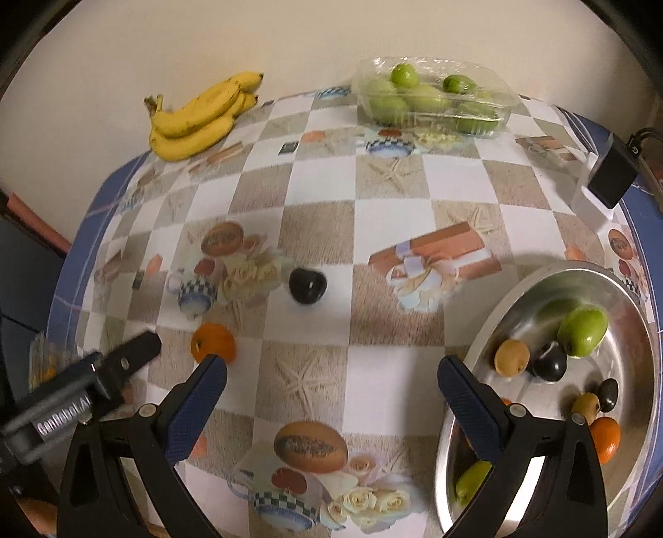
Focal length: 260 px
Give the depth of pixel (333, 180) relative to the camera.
0.224 metres
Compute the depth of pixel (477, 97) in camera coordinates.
0.168 metres
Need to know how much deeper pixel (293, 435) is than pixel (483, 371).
0.021 metres
